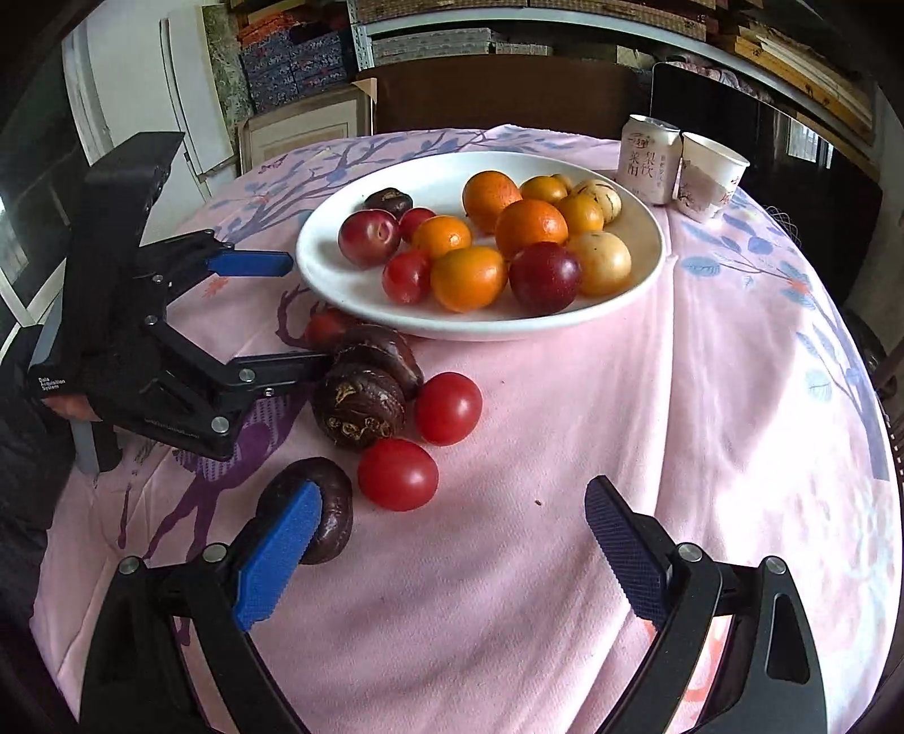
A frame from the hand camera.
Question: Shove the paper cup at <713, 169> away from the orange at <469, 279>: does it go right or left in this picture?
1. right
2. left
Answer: 1

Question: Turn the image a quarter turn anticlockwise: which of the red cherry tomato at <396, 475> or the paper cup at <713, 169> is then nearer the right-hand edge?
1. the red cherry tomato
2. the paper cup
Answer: 1

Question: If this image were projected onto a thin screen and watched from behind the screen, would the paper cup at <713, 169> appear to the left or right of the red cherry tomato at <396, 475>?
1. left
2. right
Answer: 1

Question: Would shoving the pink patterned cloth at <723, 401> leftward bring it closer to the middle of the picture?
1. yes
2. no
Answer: 1

